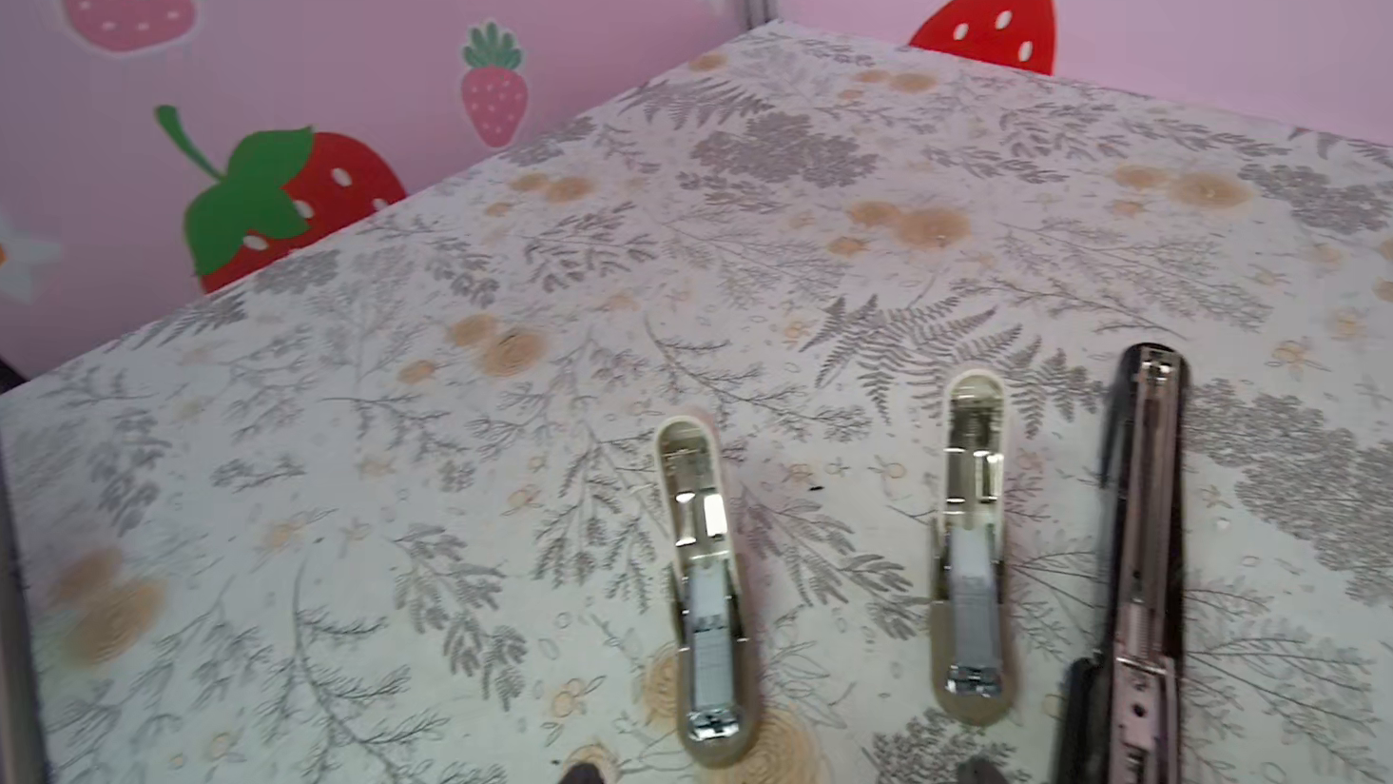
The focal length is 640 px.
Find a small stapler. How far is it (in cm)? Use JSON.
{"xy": [718, 677], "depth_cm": 21.4}
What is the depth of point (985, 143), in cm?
47.3
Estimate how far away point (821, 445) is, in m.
0.30
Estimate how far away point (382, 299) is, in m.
0.42
